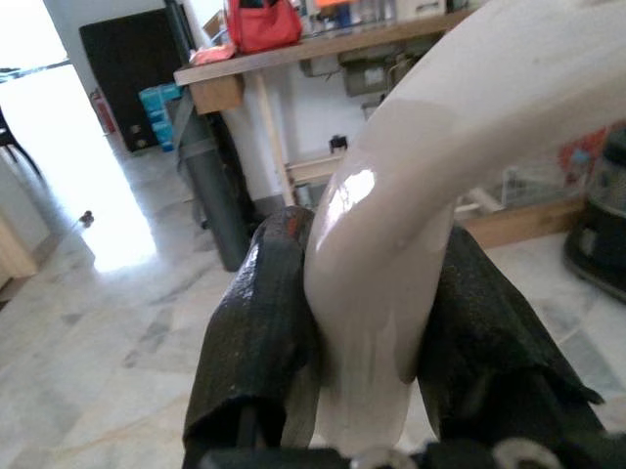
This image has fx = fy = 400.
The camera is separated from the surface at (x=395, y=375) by seventy-two millimetres.
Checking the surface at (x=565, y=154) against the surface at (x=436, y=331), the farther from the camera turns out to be the surface at (x=565, y=154).
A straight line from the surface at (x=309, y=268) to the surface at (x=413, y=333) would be twenty-one millimetres long.
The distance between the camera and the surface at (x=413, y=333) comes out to sixty-five millimetres.
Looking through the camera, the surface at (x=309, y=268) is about sixty-four millimetres away.
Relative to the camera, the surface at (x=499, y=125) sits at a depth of sixty-nine millimetres.
